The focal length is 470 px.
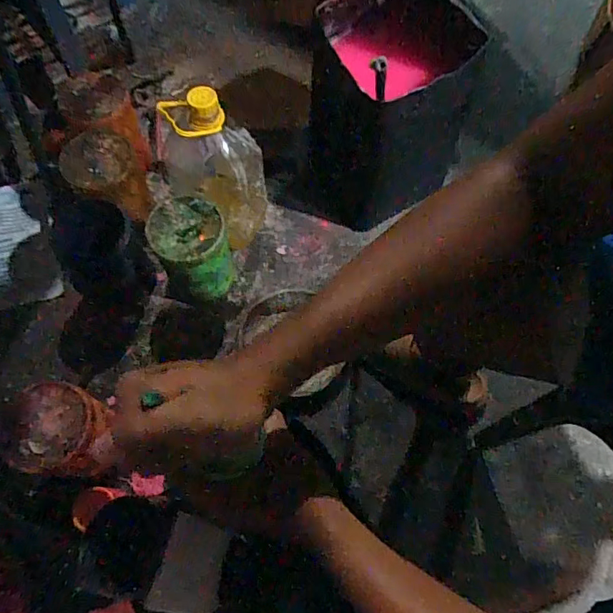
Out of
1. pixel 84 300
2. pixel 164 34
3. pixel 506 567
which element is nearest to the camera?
pixel 506 567

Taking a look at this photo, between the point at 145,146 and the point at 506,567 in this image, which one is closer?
the point at 506,567

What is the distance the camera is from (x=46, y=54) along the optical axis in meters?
0.949

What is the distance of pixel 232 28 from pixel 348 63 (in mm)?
349

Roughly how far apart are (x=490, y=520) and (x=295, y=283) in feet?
1.829

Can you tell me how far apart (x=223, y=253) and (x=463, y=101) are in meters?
0.487

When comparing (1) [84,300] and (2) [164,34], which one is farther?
(2) [164,34]

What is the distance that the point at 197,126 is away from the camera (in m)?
0.735

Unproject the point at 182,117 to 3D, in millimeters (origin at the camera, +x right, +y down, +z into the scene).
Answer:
(-189, -284, 729)

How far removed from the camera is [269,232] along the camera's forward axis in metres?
0.984

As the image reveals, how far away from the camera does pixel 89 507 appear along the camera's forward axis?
0.761 meters

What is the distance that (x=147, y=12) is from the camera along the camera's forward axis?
3.167 feet

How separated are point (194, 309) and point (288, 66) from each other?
2.034ft

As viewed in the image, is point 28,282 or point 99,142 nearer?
point 99,142

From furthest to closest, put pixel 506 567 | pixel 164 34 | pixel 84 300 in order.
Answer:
pixel 164 34 > pixel 84 300 > pixel 506 567

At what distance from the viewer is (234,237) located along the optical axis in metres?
0.959

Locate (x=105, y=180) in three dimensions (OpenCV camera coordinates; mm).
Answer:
(-348, -216, 825)

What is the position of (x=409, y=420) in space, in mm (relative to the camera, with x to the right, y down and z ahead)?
(187, 209, 858)

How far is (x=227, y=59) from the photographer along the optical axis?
1115mm

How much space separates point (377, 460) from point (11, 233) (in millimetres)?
858

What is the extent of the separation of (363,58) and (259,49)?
0.350 metres

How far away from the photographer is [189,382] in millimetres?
883

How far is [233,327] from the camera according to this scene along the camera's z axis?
89.4cm
